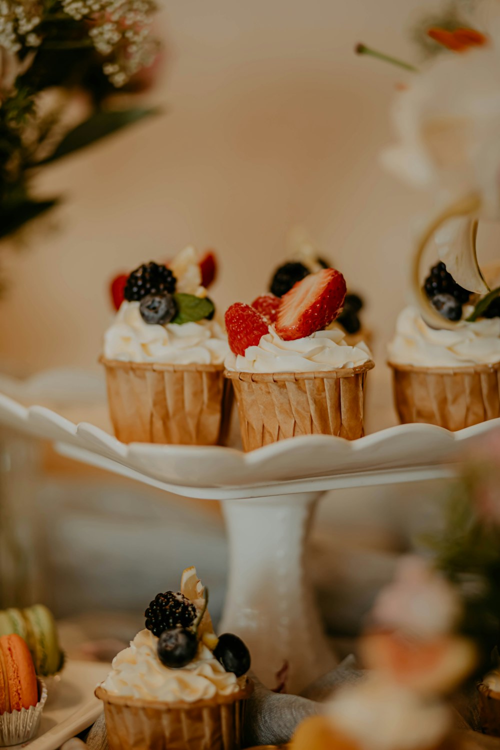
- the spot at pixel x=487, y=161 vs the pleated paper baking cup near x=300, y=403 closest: The spot at pixel x=487, y=161
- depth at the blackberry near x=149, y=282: 542mm
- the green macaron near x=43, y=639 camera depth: 553mm
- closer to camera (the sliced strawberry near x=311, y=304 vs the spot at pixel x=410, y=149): The spot at pixel x=410, y=149
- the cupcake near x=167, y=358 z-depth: 537mm
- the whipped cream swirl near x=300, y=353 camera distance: 498mm
